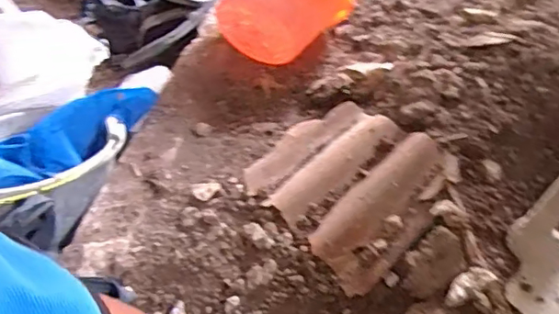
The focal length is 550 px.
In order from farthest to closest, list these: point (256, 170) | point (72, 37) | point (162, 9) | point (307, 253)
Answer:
point (162, 9), point (72, 37), point (256, 170), point (307, 253)

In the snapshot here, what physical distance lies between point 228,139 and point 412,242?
343mm

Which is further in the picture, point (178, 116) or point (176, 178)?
point (178, 116)

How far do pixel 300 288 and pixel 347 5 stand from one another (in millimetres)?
549

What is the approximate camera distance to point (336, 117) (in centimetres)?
85.7

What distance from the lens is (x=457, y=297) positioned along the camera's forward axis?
0.642 meters

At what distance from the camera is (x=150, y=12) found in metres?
1.250

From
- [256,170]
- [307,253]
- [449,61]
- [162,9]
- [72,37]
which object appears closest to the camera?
[307,253]

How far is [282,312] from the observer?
692mm

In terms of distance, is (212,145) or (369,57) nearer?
(212,145)

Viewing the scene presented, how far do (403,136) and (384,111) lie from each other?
0.250 ft

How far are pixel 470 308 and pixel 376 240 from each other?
0.139 m

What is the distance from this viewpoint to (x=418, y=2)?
1.130 metres

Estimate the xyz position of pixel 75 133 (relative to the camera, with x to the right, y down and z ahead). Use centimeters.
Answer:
(-31.3, -3.6, 84.4)

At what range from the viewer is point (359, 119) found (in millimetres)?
857

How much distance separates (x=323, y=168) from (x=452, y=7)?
0.484 metres

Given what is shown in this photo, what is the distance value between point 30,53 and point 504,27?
2.749 feet

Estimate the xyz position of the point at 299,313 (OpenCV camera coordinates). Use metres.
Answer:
(0.025, 0.199, 0.695)

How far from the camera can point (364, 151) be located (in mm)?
789

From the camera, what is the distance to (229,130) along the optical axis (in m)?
0.908

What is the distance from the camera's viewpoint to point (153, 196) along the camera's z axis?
0.796m

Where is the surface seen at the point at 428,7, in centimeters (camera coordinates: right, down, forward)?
(30.2, -30.2, 110.9)
